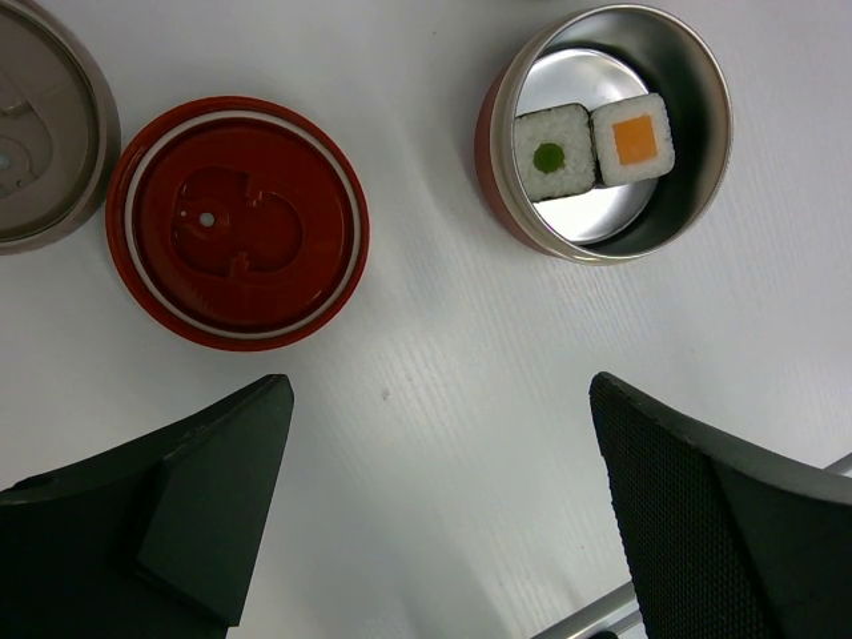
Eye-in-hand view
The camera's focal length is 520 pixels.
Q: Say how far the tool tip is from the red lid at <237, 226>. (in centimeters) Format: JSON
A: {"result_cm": 15.3}
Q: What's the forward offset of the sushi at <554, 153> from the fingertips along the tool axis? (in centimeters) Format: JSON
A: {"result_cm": 13.4}
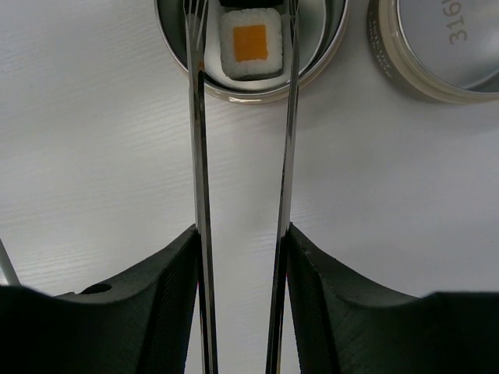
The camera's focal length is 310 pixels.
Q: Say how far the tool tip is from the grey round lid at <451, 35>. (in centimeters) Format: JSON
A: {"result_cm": 19.8}
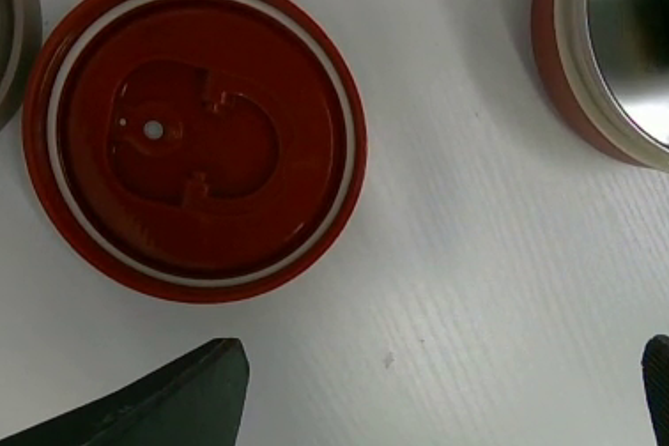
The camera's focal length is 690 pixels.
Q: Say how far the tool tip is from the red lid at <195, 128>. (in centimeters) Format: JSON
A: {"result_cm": 15.2}
